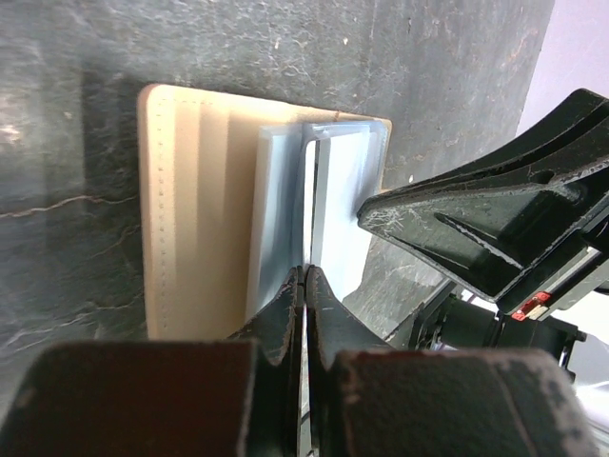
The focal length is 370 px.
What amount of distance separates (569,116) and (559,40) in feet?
1.845

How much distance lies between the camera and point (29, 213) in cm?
8.2

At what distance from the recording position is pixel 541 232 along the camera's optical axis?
0.561ft

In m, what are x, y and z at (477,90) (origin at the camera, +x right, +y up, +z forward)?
(0.159, 0.132, 0.352)

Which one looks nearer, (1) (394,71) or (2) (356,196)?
(2) (356,196)

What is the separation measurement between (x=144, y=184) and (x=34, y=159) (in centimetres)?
2.5

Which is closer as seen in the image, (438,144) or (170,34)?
(170,34)

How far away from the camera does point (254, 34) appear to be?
118 mm

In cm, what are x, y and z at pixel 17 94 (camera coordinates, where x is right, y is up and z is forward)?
(-5.9, 2.7, 7.4)

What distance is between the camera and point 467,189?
168 millimetres

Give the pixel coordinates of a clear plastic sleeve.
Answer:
(284, 209)

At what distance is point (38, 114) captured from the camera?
0.078 m

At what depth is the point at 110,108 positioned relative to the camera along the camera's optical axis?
3.52 inches

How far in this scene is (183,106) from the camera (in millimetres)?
101

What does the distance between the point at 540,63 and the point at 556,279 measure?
1.957 ft

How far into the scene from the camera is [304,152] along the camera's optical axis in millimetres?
132

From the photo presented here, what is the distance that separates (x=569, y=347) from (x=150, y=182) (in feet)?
1.482

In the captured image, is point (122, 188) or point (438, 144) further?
point (438, 144)
